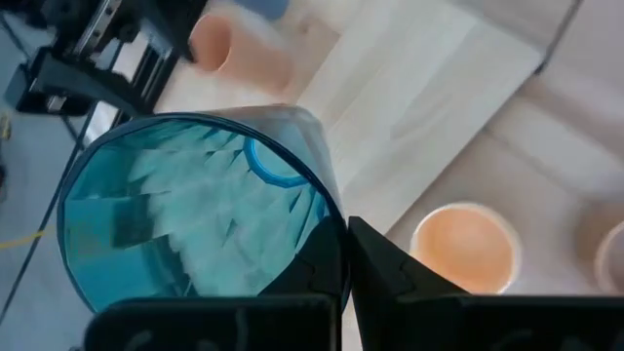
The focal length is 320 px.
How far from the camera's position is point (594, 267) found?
0.293 metres

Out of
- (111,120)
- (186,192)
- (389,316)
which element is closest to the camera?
(389,316)

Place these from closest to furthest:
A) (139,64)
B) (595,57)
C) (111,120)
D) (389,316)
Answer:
(389,316) → (595,57) → (139,64) → (111,120)

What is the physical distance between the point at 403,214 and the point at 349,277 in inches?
10.50

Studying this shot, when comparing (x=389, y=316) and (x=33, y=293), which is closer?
(x=389, y=316)

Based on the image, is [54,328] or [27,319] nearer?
[54,328]

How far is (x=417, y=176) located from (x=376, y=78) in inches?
4.83

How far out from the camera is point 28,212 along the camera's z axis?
290.1cm

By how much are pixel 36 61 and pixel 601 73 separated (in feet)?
1.578

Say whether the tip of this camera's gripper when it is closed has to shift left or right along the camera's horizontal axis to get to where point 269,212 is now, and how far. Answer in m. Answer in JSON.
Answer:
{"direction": "left", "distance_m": 0.032}

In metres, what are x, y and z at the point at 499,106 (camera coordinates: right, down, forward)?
(0.177, -0.069, 0.299)

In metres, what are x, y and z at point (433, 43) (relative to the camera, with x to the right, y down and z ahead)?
(0.126, -0.144, 0.332)

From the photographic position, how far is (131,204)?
133 mm

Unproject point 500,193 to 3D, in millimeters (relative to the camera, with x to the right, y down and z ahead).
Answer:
(198, 15, 333)

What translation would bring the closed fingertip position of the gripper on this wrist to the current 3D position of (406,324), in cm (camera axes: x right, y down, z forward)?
(0.5, 0.6, -5.6)

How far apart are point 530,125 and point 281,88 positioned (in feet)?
1.077

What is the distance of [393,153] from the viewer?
0.350 meters

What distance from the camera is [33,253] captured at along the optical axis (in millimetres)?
2809

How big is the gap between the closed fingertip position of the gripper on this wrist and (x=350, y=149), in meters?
0.274

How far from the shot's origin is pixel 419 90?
338 mm

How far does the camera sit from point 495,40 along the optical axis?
0.993 feet

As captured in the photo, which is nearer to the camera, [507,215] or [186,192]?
[186,192]

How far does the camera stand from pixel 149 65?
63.1 cm

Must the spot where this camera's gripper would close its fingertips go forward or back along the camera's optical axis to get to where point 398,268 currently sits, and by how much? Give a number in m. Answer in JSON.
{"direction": "back", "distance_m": 0.041}

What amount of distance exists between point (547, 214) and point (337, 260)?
331mm

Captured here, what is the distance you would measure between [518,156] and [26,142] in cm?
396.1

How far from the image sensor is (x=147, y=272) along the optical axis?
5.22 inches
